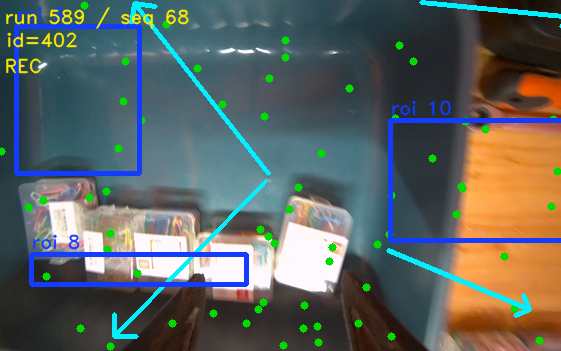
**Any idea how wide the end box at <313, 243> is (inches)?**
2.2 inches, roughly.

